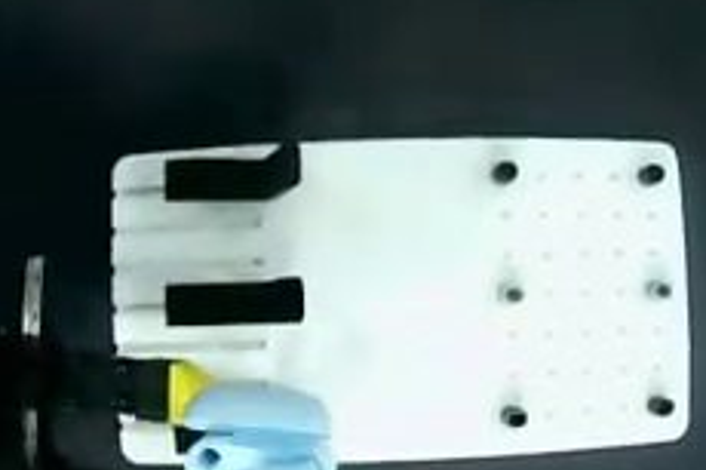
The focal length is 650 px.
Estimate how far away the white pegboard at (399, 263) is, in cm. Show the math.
Real size ~ 15.7 cm
Endpoints: (397, 144), (404, 460)
Apparent size = sqrt((404 - 397)**2 + (460 - 144)**2) = 316 px
Depth = focal length * real size / apparent size = 650 * 15.7 / 316 = 32.3 cm
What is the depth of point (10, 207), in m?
0.32
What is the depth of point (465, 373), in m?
0.32
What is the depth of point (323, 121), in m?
0.32
